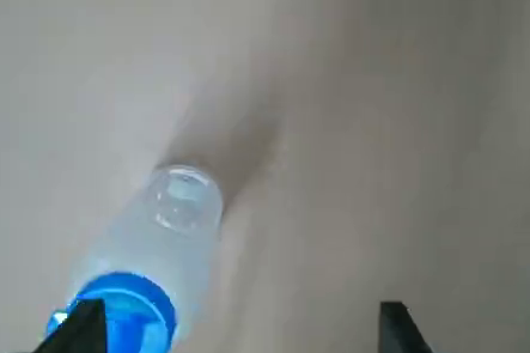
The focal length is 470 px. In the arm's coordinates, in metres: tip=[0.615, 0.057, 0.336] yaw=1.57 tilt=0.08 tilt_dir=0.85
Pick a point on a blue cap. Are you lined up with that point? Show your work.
Blue cap: at (125, 324)
Where the gripper would land: (248, 149)
Offset right in the image ≈ -0.067 m
Offset up in the image ≈ -0.056 m
Image right, in the arm's axes = (cos(yaw), sin(yaw)) = (cos(1.57), sin(1.57)) = (0.001, 1.000)
Image up, in the arm's axes = (-sin(yaw), cos(yaw)) = (-1.000, 0.001)
Move = offset right * image right + offset up * image up = -0.067 * (0.001, 1.000) + (-0.056) * (-1.000, 0.001) = (0.056, -0.067) m
Goal = tip + move = (0.615, 0.057) + (0.056, -0.067) = (0.671, -0.010) m
Distance to move = sqrt(0.056^2 + (-0.067)^2) = 0.087 m
Lined up (within 0.02 m)? 0.087 >= 0.02, so no
